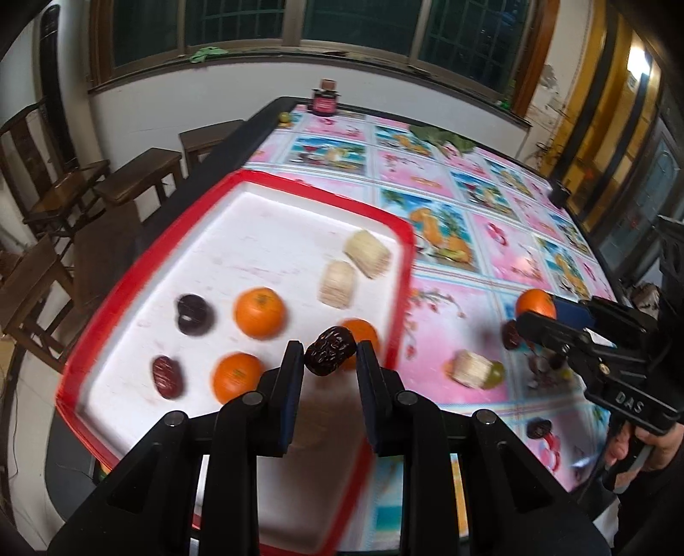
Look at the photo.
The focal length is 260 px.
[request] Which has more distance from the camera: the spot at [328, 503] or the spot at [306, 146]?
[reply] Out of the spot at [306, 146] and the spot at [328, 503], the one further from the camera is the spot at [306, 146].
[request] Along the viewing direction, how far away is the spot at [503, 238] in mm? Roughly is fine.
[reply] The spot at [503, 238] lies at roughly 327 millimetres from the camera.
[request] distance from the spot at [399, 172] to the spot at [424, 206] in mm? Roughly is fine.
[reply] The distance separating the spot at [399, 172] and the spot at [424, 206] is roughly 90 millimetres.
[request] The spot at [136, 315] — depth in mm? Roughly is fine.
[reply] Measured from the camera, the spot at [136, 315] is 174 millimetres away.
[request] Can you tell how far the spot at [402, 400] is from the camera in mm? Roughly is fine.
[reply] The z-distance from the camera to the spot at [402, 400] is 77 millimetres.
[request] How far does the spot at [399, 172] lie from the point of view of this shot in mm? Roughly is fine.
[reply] The z-distance from the camera to the spot at [399, 172] is 388 millimetres.
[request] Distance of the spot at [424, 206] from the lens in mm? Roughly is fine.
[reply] Seen from the camera, the spot at [424, 206] lies at a depth of 338 millimetres.
